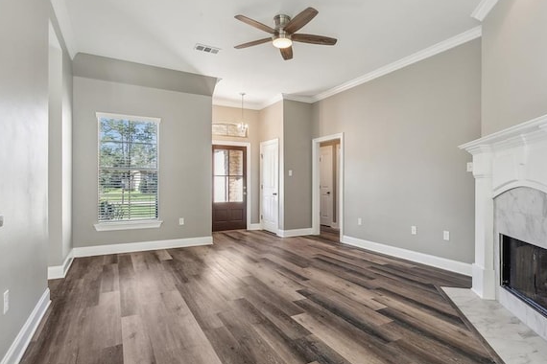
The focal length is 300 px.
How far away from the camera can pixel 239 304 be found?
2875 millimetres

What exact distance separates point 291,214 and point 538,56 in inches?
188

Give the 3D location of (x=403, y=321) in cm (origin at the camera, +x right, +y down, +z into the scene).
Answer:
(107, 114, 247)

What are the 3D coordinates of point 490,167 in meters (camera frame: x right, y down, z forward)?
(2.15, -0.15, 2.93)

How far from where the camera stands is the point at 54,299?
302 cm

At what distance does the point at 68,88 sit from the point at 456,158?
5313mm

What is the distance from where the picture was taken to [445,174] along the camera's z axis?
3916 millimetres

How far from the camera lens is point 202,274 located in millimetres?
3816

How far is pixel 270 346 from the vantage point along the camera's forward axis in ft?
7.01

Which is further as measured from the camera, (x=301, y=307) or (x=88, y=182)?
(x=88, y=182)

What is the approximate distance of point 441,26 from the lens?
135 inches

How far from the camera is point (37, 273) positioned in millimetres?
2562

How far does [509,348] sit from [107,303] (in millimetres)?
3312

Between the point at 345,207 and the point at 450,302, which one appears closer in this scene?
the point at 450,302

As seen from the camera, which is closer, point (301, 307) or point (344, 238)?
point (301, 307)

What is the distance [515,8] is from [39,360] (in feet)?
15.0

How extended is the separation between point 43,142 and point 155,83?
276 centimetres

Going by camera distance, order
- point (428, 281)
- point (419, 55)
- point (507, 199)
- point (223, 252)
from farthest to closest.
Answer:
point (223, 252) > point (419, 55) > point (428, 281) > point (507, 199)

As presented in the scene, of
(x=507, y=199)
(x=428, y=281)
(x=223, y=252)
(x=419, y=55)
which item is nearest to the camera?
(x=507, y=199)

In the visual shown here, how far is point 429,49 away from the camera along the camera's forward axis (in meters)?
4.00

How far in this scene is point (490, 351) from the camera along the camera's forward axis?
2032 mm

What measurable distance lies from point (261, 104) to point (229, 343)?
19.1ft

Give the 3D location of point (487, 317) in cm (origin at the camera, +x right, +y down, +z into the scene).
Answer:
(179, 113, 250)
